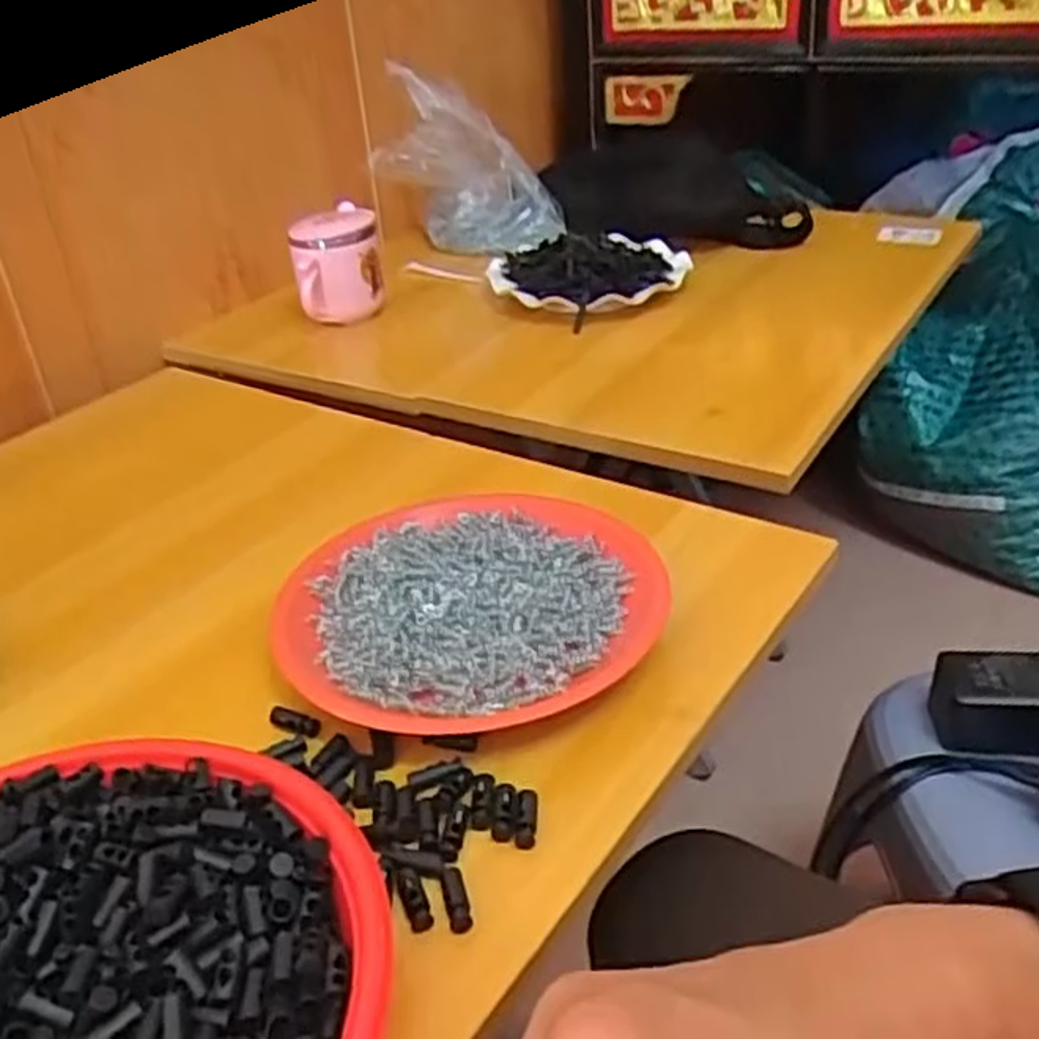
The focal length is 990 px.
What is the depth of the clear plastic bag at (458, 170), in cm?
107.1
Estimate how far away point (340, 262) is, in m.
0.884
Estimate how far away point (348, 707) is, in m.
0.491
